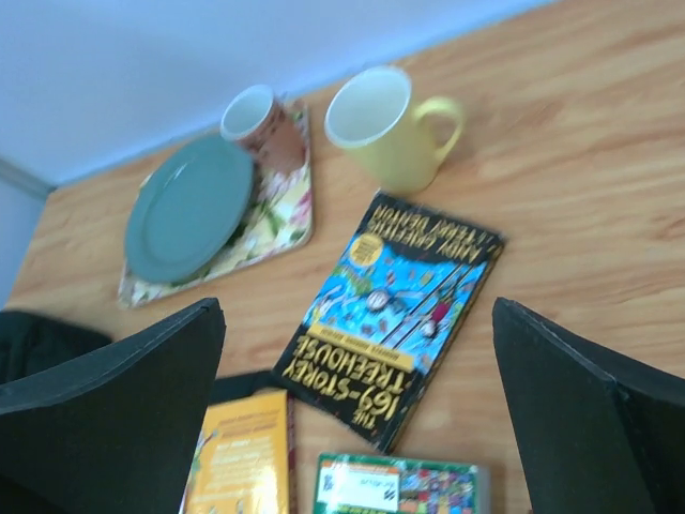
### How far are the blue book at <395, 295> and point <88, 238> from each other in cm?
56.7

### How far are point <172, 142> and point <579, 151> from each other in cm?
59.3

### How far are point <670, 117> and point <673, 463> from each other in cm?
39.3

### How far are point <242, 426> and point <598, 160> from each other in cm?
38.9

